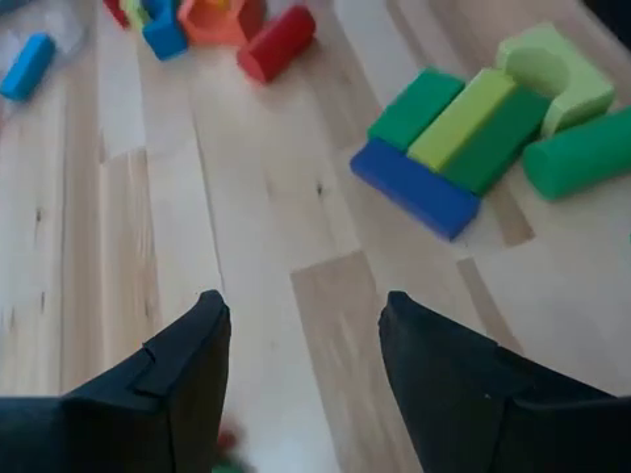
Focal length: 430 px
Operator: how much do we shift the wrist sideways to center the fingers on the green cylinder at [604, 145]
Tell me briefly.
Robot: Approximately 157 millimetres right.
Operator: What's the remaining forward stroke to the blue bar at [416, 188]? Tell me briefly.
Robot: Something like 140 millimetres.
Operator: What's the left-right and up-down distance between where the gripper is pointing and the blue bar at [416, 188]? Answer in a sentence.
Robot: Move the gripper 75 millimetres right and 1 millimetre up.
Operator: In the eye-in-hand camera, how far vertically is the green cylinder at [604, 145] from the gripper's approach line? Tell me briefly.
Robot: Roughly 29 millimetres up.
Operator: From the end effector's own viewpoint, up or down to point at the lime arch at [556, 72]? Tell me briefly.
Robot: Should be up.
